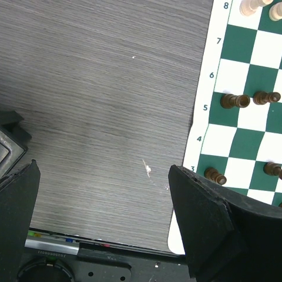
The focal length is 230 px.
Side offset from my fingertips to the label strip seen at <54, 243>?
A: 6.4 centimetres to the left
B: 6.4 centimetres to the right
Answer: A
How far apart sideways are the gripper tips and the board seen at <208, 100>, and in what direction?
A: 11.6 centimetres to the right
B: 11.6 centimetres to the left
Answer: A
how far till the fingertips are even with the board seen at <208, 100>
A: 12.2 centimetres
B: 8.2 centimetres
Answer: A
